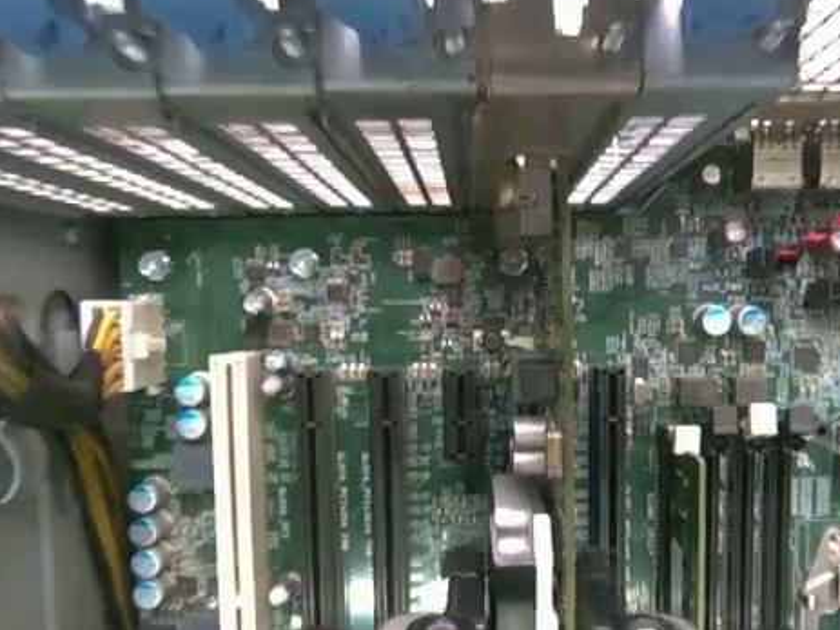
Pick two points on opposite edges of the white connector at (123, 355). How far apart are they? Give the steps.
True span ≈ 2.3 cm
Edges: (123, 300), (123, 391)
Span in pixels = 391 - 300 = 91 px
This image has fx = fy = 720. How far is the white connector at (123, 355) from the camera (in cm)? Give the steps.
Distance from the camera = focal length · true span / span in pixels = 720 · 2.3 / 91 = 18.2 cm
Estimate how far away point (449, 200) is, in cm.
17.9
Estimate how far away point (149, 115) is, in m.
0.097
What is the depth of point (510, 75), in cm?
9.1
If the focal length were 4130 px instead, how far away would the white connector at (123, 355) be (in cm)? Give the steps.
Distance from the camera = focal length · true span / span in pixels = 4130 · 2.3 / 91 = 104.4 cm
